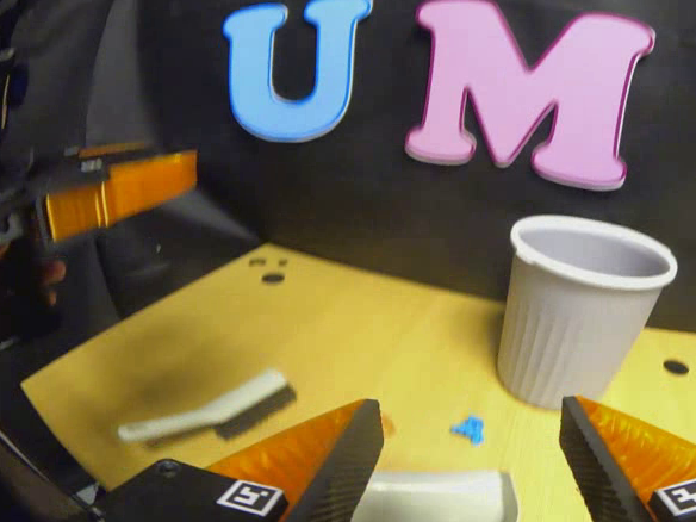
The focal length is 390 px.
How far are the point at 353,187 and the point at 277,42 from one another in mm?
359

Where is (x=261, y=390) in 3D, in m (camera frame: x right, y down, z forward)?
(-0.124, 0.189, 0.472)

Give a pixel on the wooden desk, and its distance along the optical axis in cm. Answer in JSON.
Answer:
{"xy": [327, 337], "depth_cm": 65.9}

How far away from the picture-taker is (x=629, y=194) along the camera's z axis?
0.455 meters

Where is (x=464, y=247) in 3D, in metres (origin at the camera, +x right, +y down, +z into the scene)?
(0.207, -0.027, 0.659)

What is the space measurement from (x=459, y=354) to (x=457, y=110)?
0.445 meters

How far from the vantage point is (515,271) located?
1.404 feet

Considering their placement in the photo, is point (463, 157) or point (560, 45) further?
point (463, 157)

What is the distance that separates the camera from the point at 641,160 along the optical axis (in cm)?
41.6

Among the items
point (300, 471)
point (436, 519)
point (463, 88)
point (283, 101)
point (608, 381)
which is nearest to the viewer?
point (300, 471)

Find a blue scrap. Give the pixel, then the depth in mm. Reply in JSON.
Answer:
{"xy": [466, 427], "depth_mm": 439}

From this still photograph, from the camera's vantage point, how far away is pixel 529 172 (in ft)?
1.705

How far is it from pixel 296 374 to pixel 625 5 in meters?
0.787

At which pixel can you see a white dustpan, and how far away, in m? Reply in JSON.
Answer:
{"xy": [433, 519], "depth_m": 0.322}

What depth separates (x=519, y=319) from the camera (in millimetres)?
430

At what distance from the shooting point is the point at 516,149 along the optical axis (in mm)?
510

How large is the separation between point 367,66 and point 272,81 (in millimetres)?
210

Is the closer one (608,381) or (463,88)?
(608,381)

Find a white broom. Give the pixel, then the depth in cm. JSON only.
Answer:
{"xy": [211, 414], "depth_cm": 42.5}

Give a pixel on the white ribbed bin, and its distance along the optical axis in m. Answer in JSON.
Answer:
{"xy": [580, 306], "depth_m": 0.348}

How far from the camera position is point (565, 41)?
0.378 metres

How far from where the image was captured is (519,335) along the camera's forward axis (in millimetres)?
437
